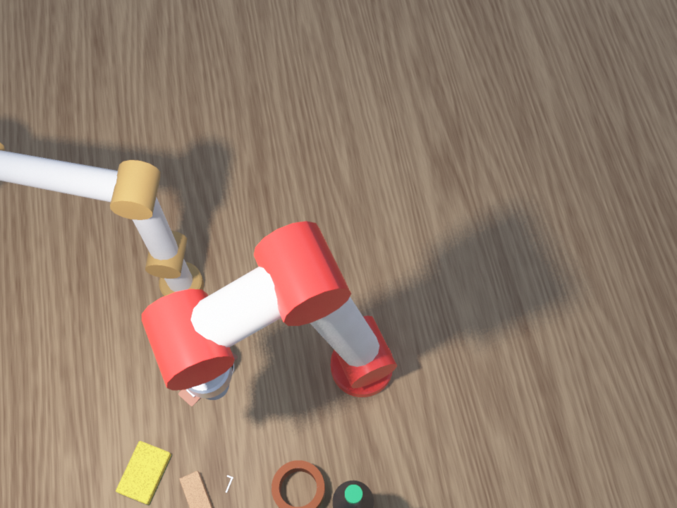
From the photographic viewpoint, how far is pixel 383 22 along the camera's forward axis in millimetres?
2125

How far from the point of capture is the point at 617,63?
6.770 ft

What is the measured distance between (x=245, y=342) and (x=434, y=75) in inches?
33.38

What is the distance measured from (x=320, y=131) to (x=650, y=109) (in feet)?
2.734

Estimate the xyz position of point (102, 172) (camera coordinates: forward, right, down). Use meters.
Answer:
(1.411, -0.418, -0.144)

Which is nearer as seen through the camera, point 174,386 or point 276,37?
point 174,386

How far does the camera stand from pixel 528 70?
205.8cm

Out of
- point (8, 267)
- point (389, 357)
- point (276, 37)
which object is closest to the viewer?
point (389, 357)

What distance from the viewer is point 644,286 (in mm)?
1815

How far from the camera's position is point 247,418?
1703 mm

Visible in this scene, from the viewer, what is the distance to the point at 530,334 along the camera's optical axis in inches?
69.76

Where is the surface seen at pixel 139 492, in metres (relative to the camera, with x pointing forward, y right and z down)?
(1.616, -0.404, 0.485)

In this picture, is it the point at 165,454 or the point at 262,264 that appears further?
the point at 165,454

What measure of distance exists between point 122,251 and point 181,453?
0.497 meters

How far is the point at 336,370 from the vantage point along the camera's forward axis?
5.599 ft

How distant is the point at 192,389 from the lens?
1.294 metres

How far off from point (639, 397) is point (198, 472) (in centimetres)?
94.8

